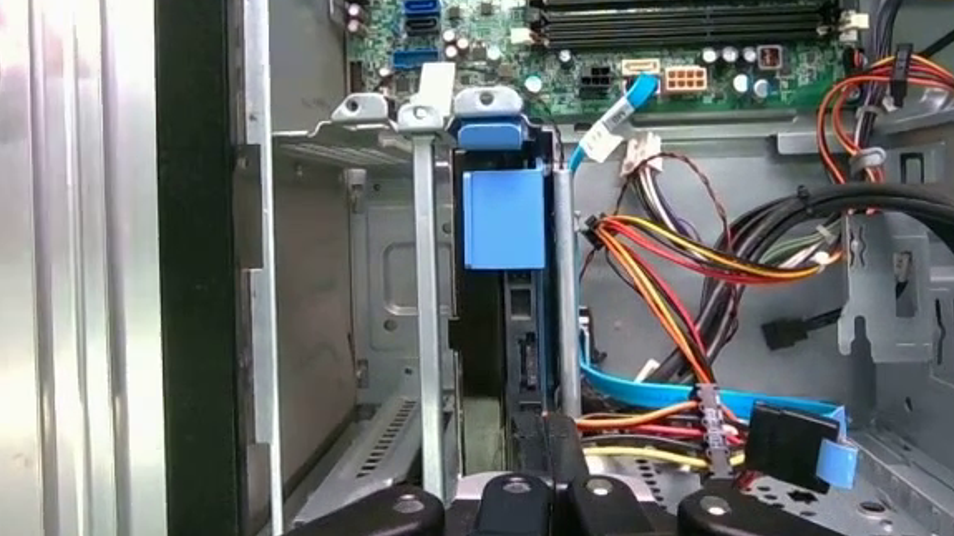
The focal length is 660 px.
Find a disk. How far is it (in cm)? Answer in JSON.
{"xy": [505, 221], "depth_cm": 17.4}
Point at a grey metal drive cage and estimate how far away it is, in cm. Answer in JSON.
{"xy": [387, 286], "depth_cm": 33.1}
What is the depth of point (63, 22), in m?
0.347
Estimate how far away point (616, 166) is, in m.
0.321
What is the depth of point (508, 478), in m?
0.119
